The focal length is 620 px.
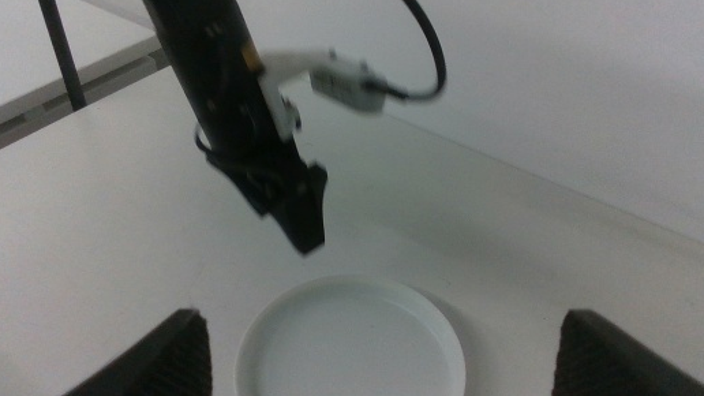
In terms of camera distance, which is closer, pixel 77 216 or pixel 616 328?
pixel 616 328

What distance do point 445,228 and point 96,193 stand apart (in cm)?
39.0

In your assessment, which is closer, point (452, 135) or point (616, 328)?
point (616, 328)

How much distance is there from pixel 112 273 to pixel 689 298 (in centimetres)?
55.7

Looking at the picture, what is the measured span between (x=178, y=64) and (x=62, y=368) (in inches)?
11.84

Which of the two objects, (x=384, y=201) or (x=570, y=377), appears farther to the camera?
(x=384, y=201)

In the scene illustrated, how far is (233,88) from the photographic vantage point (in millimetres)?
395

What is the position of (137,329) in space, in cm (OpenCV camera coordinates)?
(-19.2, 11.7, 55.7)

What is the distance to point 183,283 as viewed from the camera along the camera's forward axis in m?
0.596

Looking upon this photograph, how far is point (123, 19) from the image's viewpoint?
104.5cm

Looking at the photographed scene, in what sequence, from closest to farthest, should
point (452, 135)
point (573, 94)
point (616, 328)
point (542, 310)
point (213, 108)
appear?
point (616, 328) < point (213, 108) < point (542, 310) < point (573, 94) < point (452, 135)

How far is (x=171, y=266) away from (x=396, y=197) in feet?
0.838

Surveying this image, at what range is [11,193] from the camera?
0.696 metres

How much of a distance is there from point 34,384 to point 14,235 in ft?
0.639

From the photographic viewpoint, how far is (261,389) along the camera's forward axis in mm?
507

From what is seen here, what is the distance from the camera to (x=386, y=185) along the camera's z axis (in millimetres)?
719

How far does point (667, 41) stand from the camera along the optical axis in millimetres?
572

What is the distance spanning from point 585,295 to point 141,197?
0.477 meters

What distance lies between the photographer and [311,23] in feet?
2.757

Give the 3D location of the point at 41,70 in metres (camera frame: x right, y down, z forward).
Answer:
(-0.452, -0.186, 0.903)

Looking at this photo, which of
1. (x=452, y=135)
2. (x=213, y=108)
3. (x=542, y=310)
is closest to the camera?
(x=213, y=108)

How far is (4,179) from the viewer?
0.714 meters

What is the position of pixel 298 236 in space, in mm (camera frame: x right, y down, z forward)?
(-39, 28, 452)
